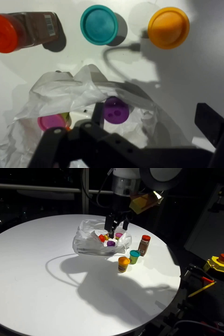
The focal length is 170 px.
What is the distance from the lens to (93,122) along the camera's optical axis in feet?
0.394

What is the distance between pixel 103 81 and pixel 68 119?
0.096 m

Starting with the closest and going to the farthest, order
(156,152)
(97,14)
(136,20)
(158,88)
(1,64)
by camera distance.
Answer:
(156,152) → (97,14) → (136,20) → (158,88) → (1,64)

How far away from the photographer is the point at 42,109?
268mm

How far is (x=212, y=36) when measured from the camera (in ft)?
0.829

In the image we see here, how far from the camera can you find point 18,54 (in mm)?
327

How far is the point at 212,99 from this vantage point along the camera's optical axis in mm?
293

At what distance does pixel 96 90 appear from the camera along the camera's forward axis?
0.260 meters

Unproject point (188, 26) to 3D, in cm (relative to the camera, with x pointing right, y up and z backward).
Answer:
(9.3, 7.0, -20.6)

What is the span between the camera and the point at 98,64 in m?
0.305

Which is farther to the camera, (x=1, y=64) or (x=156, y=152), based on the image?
(x=1, y=64)

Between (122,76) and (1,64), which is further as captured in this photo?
(1,64)

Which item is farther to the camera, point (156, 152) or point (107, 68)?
point (107, 68)

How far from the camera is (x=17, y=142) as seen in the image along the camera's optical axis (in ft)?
0.981

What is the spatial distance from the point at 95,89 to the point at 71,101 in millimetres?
50

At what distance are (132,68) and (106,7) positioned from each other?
0.115m

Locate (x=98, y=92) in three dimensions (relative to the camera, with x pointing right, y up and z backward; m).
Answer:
(-0.020, -0.013, -0.263)

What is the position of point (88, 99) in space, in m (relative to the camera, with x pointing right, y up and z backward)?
(-0.038, -0.025, -0.277)

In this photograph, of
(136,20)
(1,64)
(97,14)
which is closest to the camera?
(97,14)

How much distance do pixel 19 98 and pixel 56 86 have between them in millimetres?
145

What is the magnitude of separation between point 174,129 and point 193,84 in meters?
0.091

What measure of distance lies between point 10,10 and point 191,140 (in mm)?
407

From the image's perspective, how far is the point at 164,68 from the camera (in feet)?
0.938
